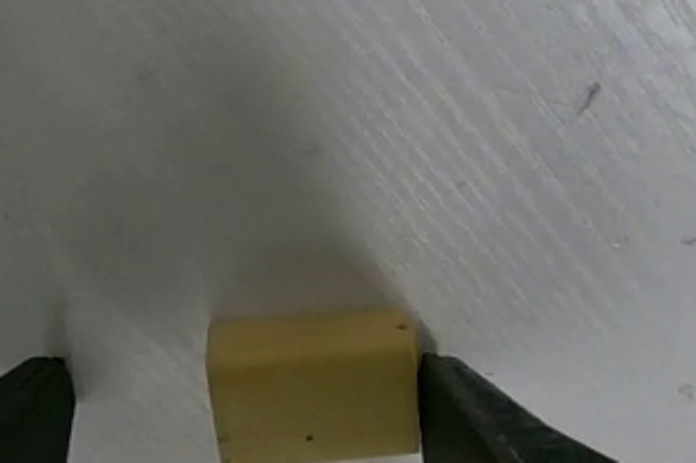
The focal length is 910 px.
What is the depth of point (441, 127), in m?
0.13
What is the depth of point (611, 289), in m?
0.14
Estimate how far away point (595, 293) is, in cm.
14.4
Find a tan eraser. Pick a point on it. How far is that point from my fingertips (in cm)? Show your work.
Where the fingertips would meet: at (243, 366), depth ≈ 14.9 cm
Tan eraser: at (314, 385), depth ≈ 13.8 cm
Ahead = object depth - fingertip depth = 13.8 - 14.9 = -1.1 cm
Right of the fingertips ≈ 1.1 cm
Down from the fingertips ≈ 0.2 cm
Total distance = √(ahead² + right² + down²) = √((-1.1)² + 1.1² + 0.2²) = 1.6 cm
